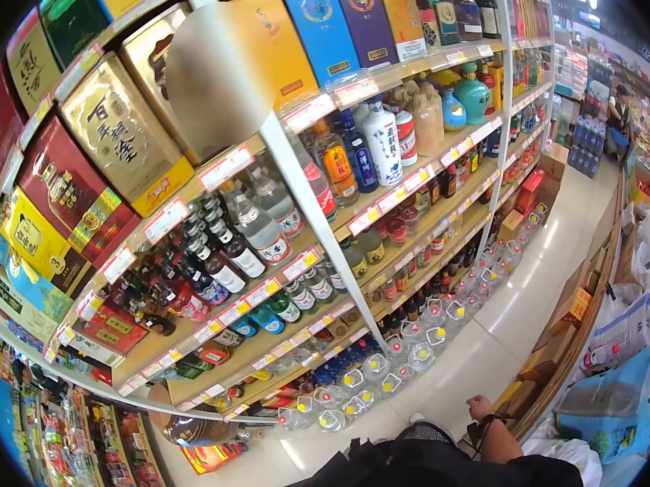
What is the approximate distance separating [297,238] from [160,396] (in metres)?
1.090

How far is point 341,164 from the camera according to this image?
533 millimetres

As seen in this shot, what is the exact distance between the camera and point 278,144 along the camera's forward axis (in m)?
0.376

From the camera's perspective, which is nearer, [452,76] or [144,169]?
[144,169]

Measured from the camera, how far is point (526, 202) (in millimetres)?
1261

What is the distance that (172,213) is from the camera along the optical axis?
13.77 inches

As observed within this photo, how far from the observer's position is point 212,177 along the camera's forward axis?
14.01 inches

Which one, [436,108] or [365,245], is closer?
[436,108]

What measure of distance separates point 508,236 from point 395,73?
1.479 metres

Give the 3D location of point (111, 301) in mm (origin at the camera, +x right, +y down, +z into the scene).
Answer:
(-599, 159, 493)

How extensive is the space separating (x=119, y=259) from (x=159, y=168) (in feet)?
0.611

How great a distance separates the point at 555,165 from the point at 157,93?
2.101 metres

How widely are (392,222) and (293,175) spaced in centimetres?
47.3

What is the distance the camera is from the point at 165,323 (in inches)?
21.34

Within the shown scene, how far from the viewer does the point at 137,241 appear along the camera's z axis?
0.337 m

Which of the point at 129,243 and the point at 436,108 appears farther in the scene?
the point at 436,108

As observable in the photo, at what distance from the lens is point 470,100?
0.608m

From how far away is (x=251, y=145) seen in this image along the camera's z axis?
36.4cm

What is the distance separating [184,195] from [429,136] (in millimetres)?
612

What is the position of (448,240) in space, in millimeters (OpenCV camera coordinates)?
(583, -14, 1081)

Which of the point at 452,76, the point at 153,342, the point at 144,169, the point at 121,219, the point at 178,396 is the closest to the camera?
the point at 144,169

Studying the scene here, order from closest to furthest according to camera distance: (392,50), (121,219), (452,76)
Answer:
(121,219), (392,50), (452,76)

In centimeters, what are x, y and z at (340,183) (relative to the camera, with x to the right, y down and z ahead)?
(3.5, -14.1, 57.1)
